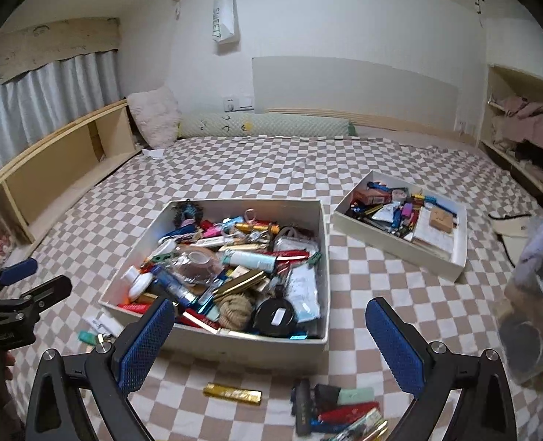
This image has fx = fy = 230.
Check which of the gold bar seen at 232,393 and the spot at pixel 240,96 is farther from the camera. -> It would be the spot at pixel 240,96.
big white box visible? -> yep
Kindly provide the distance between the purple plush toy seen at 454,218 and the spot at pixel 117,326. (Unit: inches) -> I'd need a view that shows the purple plush toy, and this one doesn't.
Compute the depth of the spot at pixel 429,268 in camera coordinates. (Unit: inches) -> The depth is 14.5 inches.
